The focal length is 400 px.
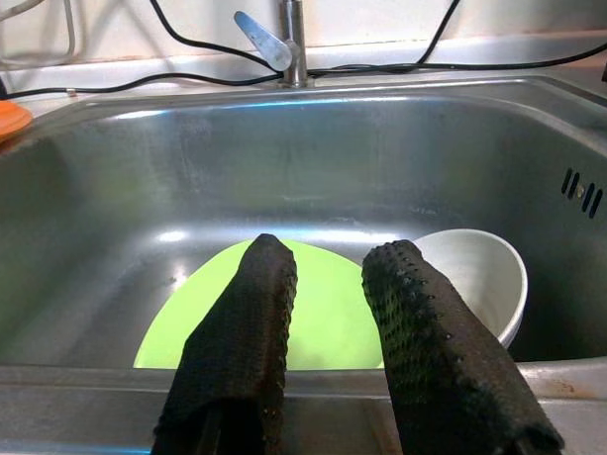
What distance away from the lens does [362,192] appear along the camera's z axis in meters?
0.46

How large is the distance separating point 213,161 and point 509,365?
43.8 cm

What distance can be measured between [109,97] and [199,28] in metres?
0.14

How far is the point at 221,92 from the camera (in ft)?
1.61

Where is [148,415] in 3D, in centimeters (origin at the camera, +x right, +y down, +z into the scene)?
(-4.3, 5.2, 11.0)

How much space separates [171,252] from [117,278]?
0.07m

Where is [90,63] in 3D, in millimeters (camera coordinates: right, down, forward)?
(-286, -220, 528)

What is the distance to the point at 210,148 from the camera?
0.46 m

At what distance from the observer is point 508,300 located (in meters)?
0.29

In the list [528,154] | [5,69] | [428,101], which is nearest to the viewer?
[528,154]

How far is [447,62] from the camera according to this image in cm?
47.2

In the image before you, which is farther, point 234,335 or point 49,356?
point 49,356

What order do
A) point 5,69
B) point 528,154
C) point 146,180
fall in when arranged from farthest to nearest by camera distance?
point 5,69 > point 146,180 > point 528,154

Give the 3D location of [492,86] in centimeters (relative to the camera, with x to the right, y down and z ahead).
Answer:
(19.7, -14.7, 40.3)

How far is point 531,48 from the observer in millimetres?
458

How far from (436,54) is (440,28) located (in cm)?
3.0

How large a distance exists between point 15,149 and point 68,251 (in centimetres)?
10.9

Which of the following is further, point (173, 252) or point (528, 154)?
point (173, 252)

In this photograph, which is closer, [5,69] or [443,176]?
[443,176]

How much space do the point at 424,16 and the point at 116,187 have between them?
0.41 m

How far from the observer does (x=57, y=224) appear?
15.51 inches

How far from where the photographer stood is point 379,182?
45.4 centimetres

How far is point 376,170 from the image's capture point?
0.45 m
